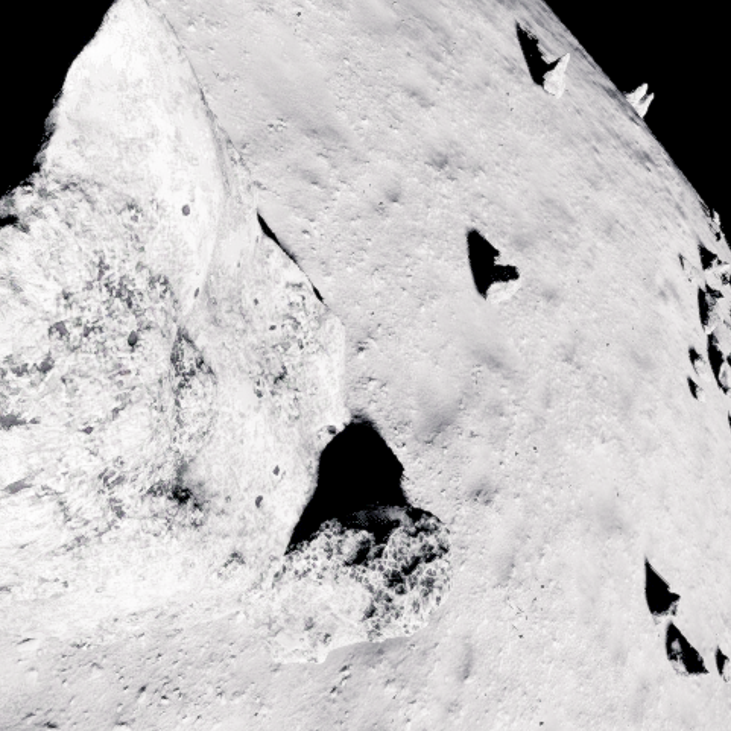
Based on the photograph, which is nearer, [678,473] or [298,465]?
[298,465]

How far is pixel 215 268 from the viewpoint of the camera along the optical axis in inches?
135

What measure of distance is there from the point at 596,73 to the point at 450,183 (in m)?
12.3

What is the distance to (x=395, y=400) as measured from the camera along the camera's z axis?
594 cm

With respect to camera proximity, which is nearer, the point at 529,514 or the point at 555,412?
the point at 529,514

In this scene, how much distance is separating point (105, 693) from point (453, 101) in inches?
365

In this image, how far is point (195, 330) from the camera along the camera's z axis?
3.17m

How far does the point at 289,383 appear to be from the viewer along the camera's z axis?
444 cm

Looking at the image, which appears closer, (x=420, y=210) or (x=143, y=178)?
(x=143, y=178)

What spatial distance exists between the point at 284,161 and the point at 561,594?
7041mm

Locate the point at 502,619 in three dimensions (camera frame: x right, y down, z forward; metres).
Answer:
(1.76, 3.30, 6.11)

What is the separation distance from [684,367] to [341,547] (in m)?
12.7

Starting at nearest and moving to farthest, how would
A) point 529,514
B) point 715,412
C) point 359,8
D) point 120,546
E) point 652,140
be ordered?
point 120,546 < point 529,514 < point 359,8 < point 715,412 < point 652,140

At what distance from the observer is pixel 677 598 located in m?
8.79

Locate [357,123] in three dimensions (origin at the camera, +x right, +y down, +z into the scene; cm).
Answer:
(-12, -326, 690)

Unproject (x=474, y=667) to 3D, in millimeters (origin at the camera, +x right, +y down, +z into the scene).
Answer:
(1296, 3619, 5588)

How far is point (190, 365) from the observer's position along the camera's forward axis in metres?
3.07

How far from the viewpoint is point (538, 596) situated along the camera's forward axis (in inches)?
264

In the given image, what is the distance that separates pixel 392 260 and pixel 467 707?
5.51m

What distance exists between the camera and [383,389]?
5.86 m

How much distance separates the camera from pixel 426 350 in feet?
21.5

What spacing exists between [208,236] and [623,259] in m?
11.6

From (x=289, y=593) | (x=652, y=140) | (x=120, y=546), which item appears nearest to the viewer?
(x=120, y=546)
